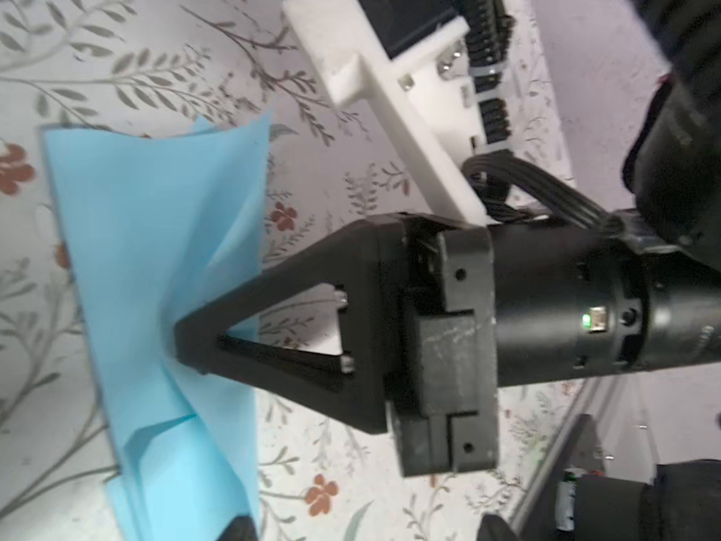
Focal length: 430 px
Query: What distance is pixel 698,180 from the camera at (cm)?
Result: 11.0 centimetres
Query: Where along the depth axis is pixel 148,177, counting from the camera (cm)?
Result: 16.7 centimetres
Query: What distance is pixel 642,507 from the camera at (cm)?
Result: 30.9 centimetres
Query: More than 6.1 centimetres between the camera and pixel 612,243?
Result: yep
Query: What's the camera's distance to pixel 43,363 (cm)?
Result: 13.5 centimetres
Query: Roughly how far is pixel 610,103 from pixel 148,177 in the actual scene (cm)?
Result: 55.7 centimetres
